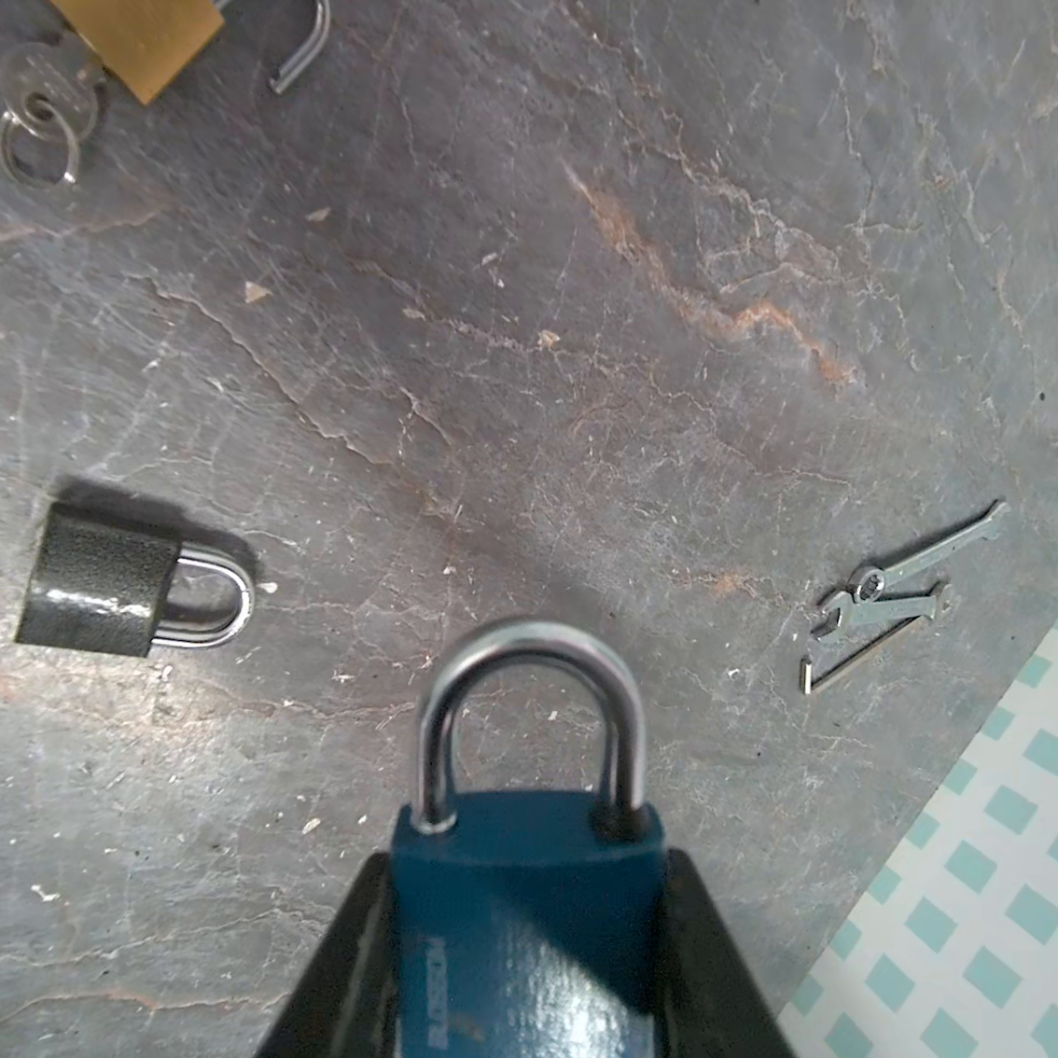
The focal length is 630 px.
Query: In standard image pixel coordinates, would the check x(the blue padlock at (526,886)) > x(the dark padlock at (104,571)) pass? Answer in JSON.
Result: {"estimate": "yes"}
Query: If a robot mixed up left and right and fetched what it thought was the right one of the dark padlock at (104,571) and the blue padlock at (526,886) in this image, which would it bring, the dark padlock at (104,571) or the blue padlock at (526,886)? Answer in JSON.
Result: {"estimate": "the dark padlock"}
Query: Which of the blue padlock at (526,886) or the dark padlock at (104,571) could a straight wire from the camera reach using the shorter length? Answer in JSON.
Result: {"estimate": "the blue padlock"}
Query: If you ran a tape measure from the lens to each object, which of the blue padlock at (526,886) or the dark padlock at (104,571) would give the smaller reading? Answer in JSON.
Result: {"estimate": "the blue padlock"}
